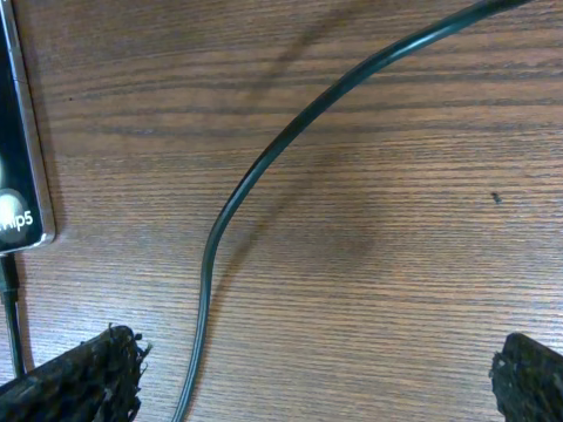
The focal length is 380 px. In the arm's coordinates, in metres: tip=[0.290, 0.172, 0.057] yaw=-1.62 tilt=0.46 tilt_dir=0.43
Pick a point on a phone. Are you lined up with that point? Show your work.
Phone: pixel (0, 203)
Spot straight below the gripper: (357, 289)
Error right in the image ~ -0.184 m
Error up in the image ~ 0.034 m
Image right, in the arm's axes = (cos(yaw), sin(yaw)) = (cos(-1.62), sin(-1.62)) = (-0.049, -0.999)
Image up, in the arm's axes = (-sin(yaw), cos(yaw)) = (0.999, -0.049)
Move = error right * image right + error up * image up = -0.184 * (-0.049, -0.999) + 0.034 * (0.999, -0.049) = (0.043, 0.182) m
New position = tip + move = (0.290, 0.172) + (0.043, 0.182) = (0.333, 0.354) m
Distance to move = sqrt(0.043**2 + 0.182**2) = 0.187 m
Lined up (within 0.02 m)? 0.187 >= 0.02, so no
